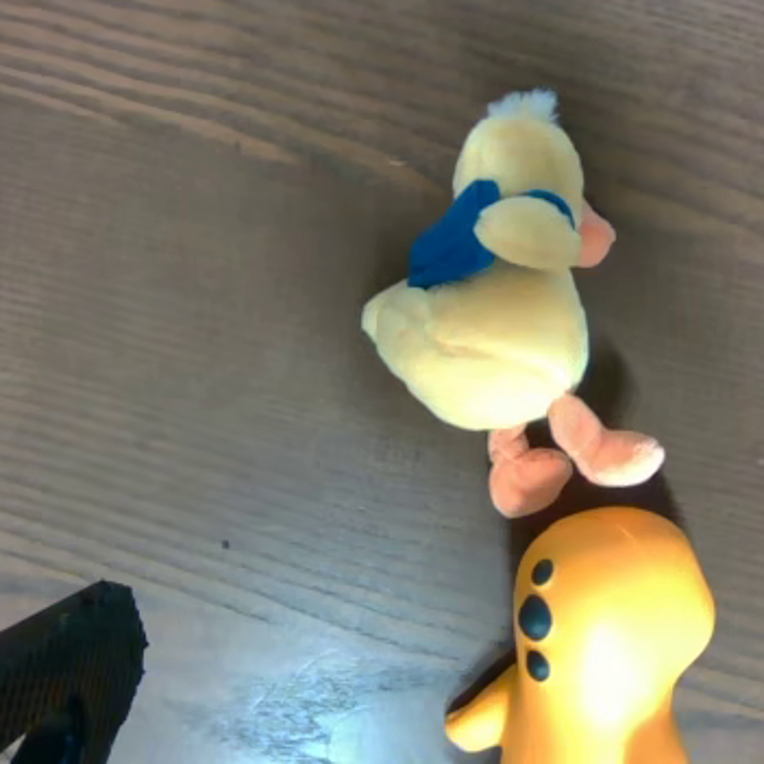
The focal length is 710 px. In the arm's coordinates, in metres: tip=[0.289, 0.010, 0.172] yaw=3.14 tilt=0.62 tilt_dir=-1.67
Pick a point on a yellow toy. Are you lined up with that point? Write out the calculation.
Yellow toy: pixel (475, 327)
Where the gripper would land if it went straight down: (429, 535)
Gap right in the picture ≈ 0.012 m
Gap up in the picture ≈ 0.068 m
Picture right, in the arm's axes = (cos(yaw), sin(yaw)) = (cos(3.14), sin(3.14)) = (-1.000, 0.002)
Picture up, in the arm's axes = (-sin(yaw), cos(yaw)) = (-0.002, -1.000)
Move = gap right × picture right + gap up × picture up = 0.012 × (-1.000, 0.002) + 0.068 × (-0.002, -1.000) = (-0.012, -0.068) m
New position = tip + move = (0.289, 0.010) + (-0.012, -0.068) = (0.277, -0.058) m
Length of the move = √((-0.012)² + (-0.068)²) = 0.069 m
Lined up (within 0.02 m)? 0.069 ≥ 0.02, so no
